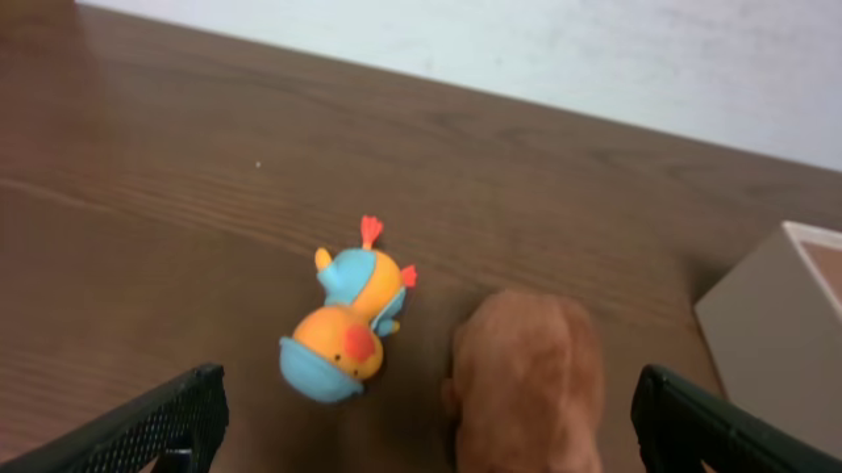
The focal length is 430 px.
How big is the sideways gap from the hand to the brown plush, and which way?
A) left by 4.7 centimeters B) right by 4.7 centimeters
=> B
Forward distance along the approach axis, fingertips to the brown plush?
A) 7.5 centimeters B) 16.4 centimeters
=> A
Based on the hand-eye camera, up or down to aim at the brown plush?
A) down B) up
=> A
